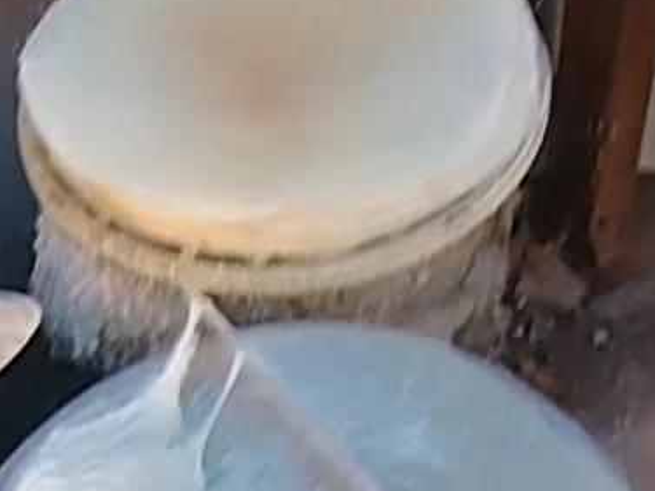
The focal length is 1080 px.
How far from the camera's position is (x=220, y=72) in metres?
0.780

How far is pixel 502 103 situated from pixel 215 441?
1.059 feet

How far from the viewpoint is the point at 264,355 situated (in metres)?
0.650

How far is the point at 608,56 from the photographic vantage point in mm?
1487

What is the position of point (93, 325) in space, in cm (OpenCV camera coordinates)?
(-16.9, 5.8, 77.4)

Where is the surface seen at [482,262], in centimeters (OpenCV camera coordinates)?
(12.4, 1.4, 87.2)

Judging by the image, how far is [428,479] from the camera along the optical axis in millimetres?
589

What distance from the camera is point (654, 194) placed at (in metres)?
1.884

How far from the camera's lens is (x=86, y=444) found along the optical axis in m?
0.600

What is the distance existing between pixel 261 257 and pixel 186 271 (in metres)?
0.057

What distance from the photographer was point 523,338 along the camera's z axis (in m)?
1.686

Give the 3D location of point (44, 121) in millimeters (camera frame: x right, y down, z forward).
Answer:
(-208, -91, 779)

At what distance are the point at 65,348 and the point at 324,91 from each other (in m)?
0.269

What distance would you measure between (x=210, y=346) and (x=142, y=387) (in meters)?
0.046

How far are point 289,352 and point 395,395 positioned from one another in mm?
71

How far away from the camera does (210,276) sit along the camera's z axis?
0.733 metres

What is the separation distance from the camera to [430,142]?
0.730m
